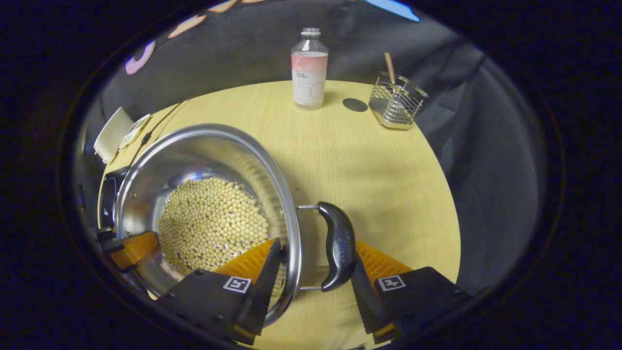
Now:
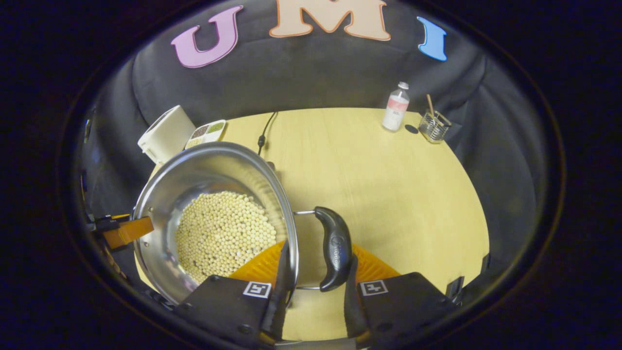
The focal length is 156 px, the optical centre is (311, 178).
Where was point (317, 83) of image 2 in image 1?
hidden
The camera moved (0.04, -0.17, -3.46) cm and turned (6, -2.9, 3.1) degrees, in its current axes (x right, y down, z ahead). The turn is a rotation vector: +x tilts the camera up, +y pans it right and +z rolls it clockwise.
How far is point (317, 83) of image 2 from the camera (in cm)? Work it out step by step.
In image 1: hidden, so can't triangulate
Depth ≈ 37.7 cm
